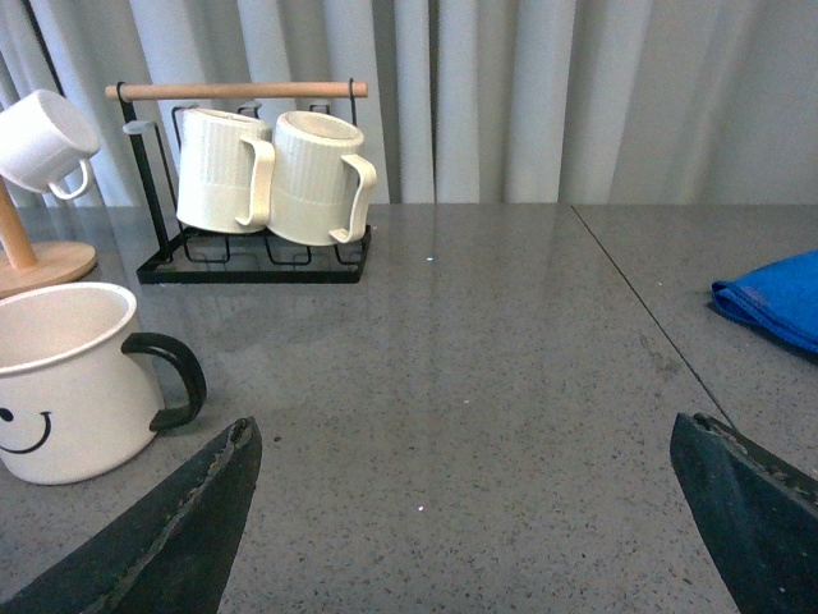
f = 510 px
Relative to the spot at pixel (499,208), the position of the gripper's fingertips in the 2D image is lower.
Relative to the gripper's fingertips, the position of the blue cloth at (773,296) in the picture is higher.
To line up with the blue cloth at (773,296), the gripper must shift right.
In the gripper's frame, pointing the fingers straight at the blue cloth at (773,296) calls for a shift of 0.282 meters right and 0.120 meters down.
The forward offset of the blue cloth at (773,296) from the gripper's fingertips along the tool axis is 0.281 meters.
